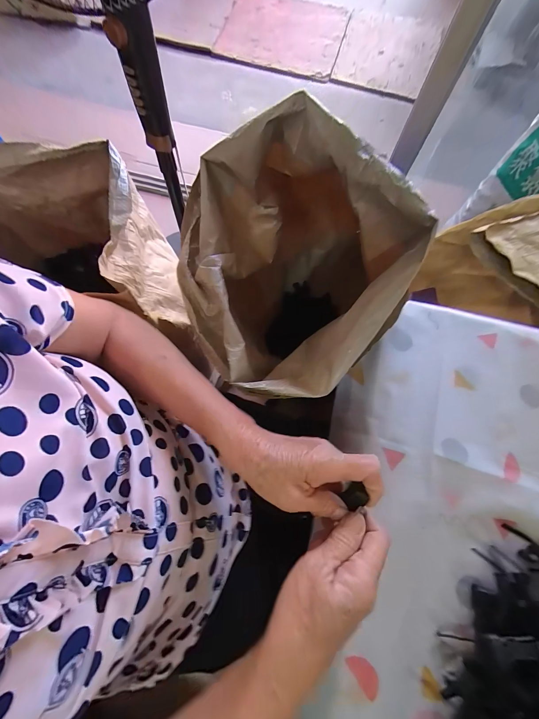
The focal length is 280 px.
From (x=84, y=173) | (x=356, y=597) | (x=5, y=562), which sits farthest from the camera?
(x=84, y=173)

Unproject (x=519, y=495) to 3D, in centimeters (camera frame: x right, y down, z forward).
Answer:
(28.6, 15.6, 32.0)

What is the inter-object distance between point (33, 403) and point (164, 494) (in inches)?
5.44

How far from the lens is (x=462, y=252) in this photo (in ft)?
2.211

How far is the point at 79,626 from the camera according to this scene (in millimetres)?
188

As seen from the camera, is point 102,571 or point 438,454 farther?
point 438,454

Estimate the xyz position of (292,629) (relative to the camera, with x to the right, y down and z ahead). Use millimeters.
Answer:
(15, 183, 189)

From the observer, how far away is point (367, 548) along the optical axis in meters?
0.222

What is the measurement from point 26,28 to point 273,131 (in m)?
2.473

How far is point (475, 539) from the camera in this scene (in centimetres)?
30.8

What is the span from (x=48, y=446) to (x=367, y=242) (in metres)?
0.393

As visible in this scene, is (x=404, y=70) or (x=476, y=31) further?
(x=404, y=70)

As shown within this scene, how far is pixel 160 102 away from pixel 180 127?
97.8 cm

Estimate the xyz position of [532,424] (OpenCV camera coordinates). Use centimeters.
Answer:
(32.7, 8.1, 34.7)

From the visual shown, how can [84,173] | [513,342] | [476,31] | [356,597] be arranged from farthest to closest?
[476,31]
[84,173]
[513,342]
[356,597]

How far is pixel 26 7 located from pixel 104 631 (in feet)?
8.539

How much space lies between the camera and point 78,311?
278 mm

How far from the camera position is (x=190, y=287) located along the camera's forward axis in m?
0.401

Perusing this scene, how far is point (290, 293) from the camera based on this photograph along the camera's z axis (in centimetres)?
85.1

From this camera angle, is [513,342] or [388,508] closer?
[388,508]

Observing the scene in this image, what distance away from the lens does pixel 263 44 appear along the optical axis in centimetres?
160.9

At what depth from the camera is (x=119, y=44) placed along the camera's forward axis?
1.577 feet

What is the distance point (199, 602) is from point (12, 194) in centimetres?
63.6
